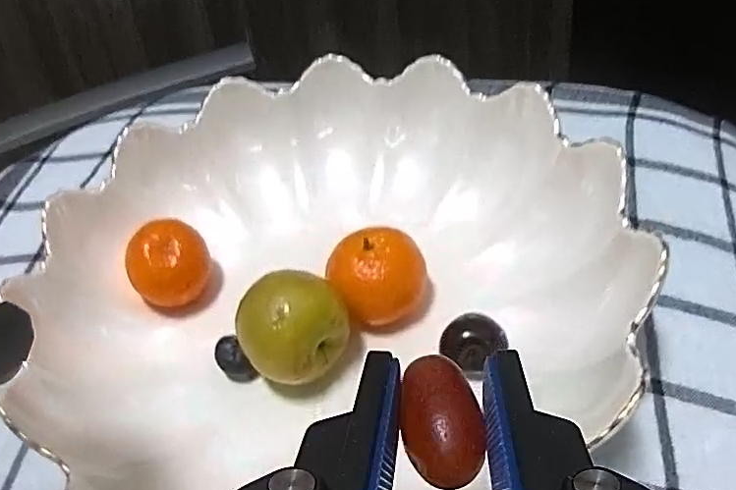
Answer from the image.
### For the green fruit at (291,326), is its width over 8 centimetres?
No

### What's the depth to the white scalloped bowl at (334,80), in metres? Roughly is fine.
0.35

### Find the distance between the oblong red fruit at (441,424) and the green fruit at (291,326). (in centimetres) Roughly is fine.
13

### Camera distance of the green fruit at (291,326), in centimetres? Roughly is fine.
23

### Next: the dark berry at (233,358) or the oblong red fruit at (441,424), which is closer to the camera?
oblong red fruit

